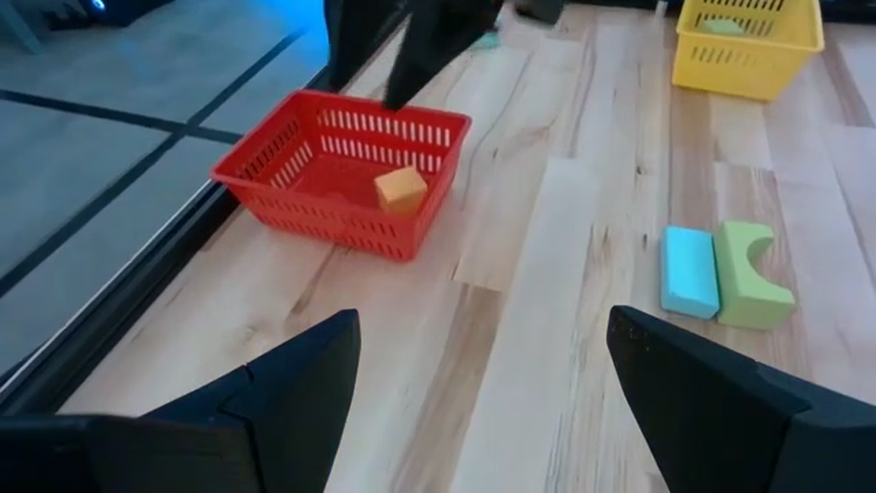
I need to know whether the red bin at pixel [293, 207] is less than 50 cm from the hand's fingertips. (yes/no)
yes
